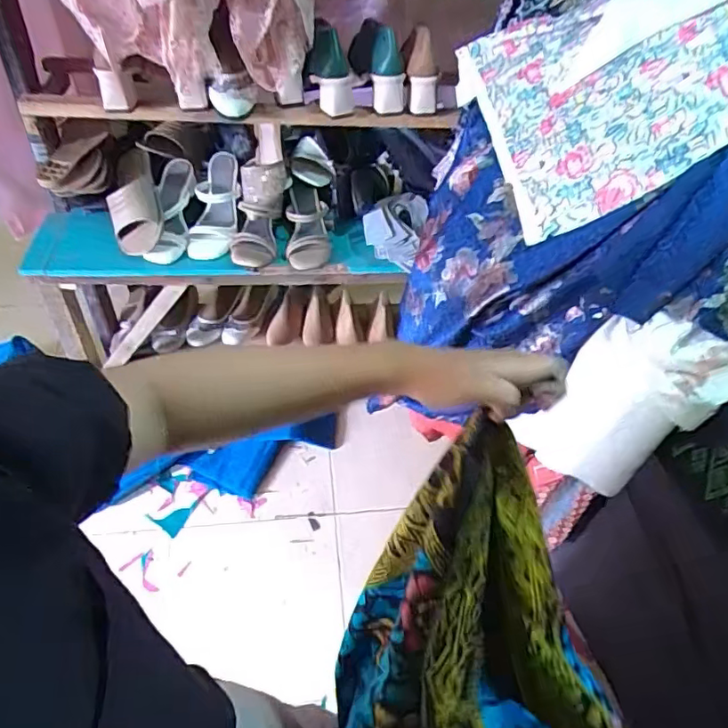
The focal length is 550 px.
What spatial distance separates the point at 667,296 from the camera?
606 mm

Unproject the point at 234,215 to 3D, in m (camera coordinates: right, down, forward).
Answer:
(-0.260, -0.298, 1.111)

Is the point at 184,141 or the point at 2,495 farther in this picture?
the point at 184,141

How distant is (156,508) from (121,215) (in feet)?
2.437

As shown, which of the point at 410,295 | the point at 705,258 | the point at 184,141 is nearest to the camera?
the point at 705,258

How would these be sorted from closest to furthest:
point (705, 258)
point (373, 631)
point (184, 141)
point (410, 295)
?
1. point (705, 258)
2. point (373, 631)
3. point (410, 295)
4. point (184, 141)

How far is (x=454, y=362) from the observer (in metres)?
0.394

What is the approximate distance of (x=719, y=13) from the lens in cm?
64.8

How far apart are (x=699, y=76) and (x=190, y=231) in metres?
0.886

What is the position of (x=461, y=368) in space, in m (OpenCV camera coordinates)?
(0.068, 0.003, 0.388)

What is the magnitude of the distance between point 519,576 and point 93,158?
1089mm

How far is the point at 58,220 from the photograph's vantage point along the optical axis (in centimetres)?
114.7

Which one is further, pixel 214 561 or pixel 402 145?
pixel 214 561

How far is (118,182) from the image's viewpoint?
1082mm

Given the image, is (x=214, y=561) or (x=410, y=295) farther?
(x=214, y=561)

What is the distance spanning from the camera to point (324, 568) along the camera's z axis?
52.94 inches

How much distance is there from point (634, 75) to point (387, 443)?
1074mm

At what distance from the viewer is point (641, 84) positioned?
670mm

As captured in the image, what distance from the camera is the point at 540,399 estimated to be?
41.5cm

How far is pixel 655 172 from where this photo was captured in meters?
0.620

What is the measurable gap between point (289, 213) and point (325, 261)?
0.118 m

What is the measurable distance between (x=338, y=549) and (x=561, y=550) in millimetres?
523

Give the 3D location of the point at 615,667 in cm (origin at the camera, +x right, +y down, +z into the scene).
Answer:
(41.8, 50.4, 91.9)
